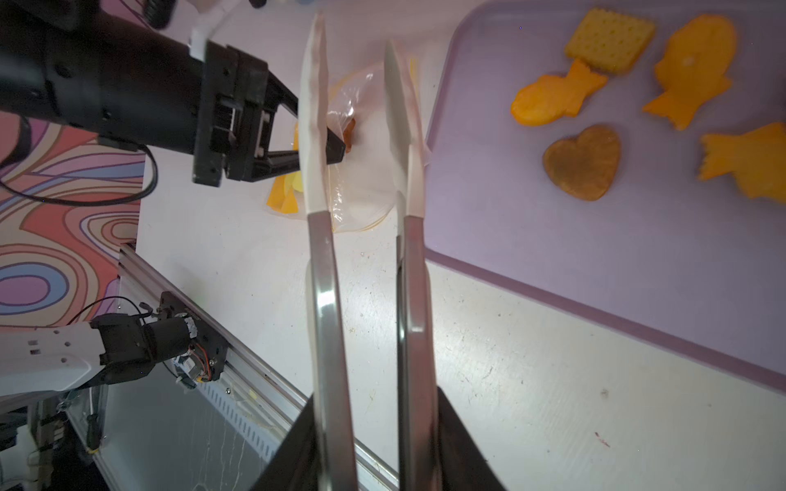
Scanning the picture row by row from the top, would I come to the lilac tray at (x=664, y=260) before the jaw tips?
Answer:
yes
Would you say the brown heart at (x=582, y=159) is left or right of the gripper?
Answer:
right
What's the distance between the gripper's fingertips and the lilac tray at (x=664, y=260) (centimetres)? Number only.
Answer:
24.0
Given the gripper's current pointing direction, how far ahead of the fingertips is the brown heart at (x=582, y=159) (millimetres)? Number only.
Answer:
162
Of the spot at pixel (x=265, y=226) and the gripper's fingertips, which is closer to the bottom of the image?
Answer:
the gripper's fingertips
